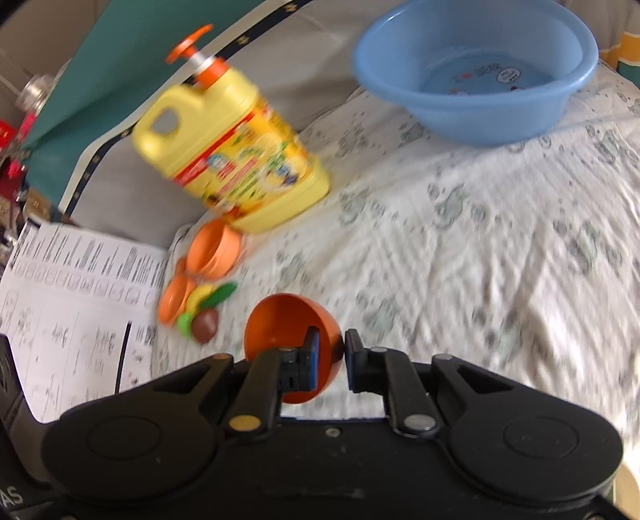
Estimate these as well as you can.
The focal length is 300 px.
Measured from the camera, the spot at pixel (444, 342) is 0.22 m away.
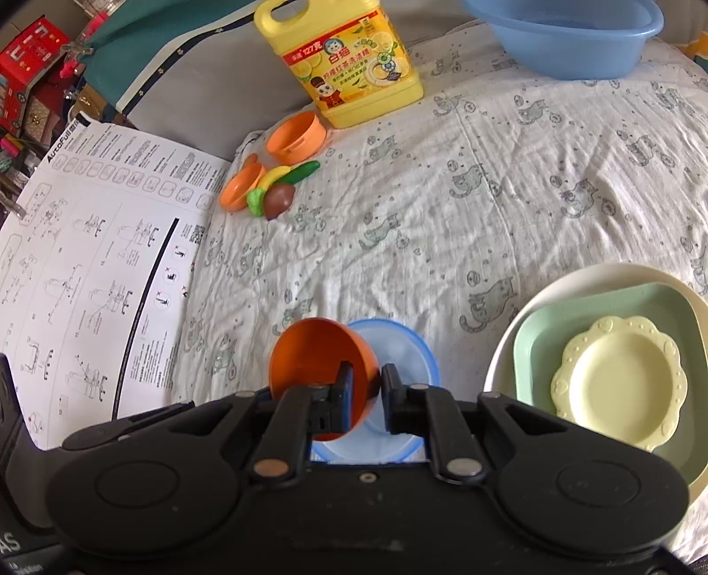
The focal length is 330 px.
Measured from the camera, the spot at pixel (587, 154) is 0.24 m away.
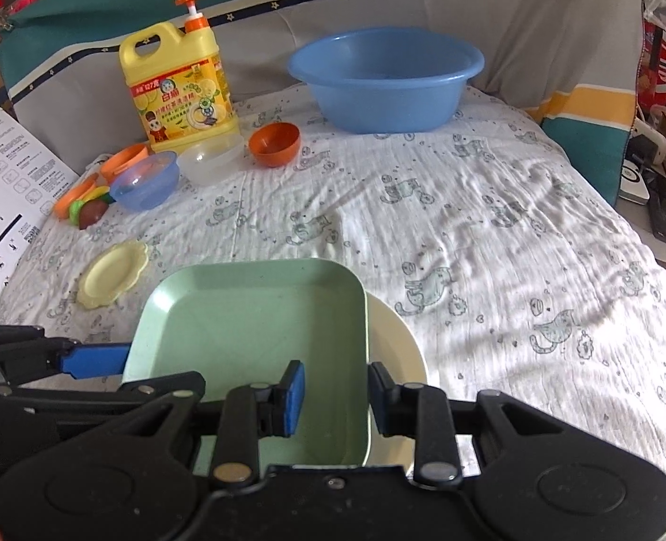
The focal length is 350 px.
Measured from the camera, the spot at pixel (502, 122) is 0.43 m away.
